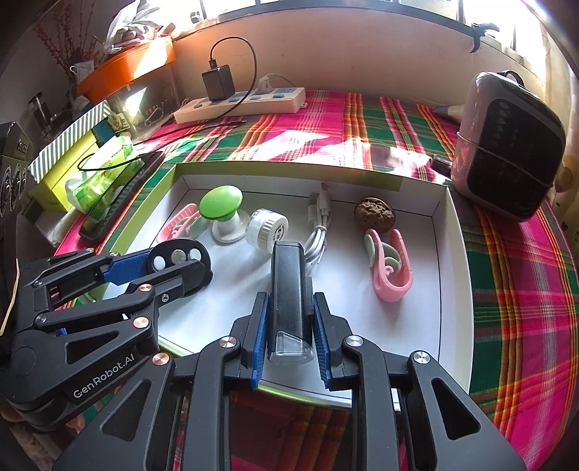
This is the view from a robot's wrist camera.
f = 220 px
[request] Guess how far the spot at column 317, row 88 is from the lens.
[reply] roughly 38.4 centimeters
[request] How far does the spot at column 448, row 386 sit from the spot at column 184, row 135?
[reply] roughly 42.7 centimeters
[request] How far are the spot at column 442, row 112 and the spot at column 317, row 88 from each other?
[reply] roughly 25.6 centimeters
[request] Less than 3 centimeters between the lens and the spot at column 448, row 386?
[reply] nope
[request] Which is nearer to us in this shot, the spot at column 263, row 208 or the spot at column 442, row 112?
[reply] the spot at column 263, row 208
